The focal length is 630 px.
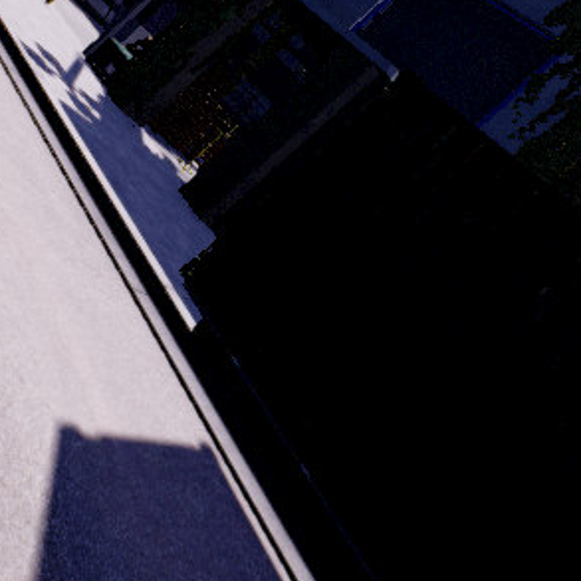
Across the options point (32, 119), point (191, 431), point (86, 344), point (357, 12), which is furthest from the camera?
point (357, 12)

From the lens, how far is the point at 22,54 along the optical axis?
1021 cm

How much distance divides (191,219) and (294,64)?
14.9 meters

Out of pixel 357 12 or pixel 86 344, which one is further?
pixel 357 12

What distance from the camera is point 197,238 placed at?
11.8m

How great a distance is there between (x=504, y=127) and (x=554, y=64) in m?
1.56

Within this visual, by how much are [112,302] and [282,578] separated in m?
3.09

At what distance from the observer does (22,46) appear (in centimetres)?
1055

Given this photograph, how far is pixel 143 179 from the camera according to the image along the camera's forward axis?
11458 millimetres

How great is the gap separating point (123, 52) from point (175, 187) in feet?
15.5

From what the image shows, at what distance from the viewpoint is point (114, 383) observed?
5783mm

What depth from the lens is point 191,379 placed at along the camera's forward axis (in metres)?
7.24

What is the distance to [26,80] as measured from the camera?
998 centimetres

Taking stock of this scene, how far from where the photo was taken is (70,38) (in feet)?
53.9

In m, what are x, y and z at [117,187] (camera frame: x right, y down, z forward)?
(-2.65, -1.61, 9.45)

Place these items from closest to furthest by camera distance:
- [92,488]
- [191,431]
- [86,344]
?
1. [92,488]
2. [86,344]
3. [191,431]

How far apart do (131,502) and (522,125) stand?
9.96 metres

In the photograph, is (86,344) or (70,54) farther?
(70,54)

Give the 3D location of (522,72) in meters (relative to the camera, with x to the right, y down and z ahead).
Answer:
(4.56, -4.34, 12.14)

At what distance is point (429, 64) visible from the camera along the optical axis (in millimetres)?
12906

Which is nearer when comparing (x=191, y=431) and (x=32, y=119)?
(x=191, y=431)

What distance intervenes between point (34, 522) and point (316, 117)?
418 inches

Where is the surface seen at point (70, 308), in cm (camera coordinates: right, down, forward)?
(-208, 13, 602)
